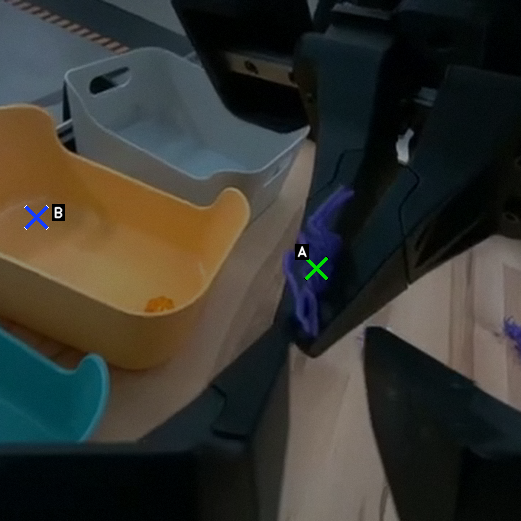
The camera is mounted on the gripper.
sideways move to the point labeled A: Left: 3 mm
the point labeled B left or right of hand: Left
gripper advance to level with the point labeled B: 266 mm
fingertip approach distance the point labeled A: 12 mm
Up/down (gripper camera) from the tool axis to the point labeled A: Up
